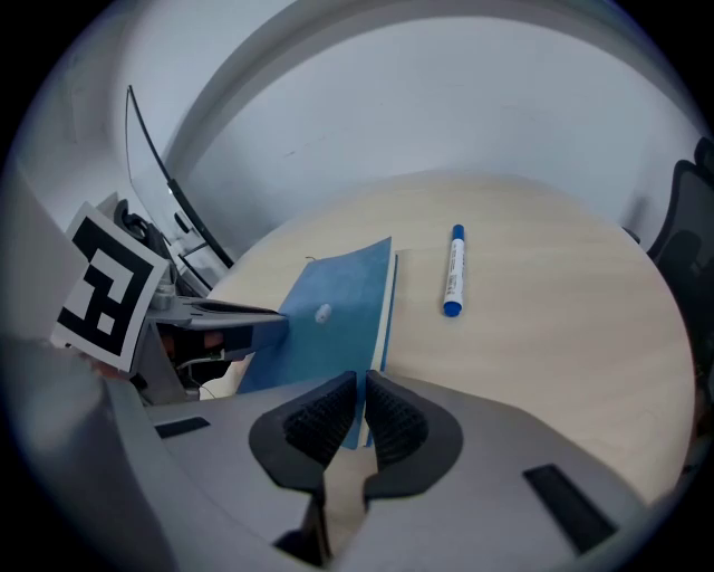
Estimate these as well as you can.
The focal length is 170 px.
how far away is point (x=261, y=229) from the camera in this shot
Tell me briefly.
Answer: Depth: 1013 millimetres.
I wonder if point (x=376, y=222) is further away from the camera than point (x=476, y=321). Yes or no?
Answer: Yes.
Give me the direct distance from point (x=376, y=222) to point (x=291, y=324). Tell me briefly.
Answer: It comes to 246 millimetres.
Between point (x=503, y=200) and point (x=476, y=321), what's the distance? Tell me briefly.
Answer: approx 298 millimetres
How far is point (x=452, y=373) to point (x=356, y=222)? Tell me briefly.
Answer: Straight line: 327 millimetres.
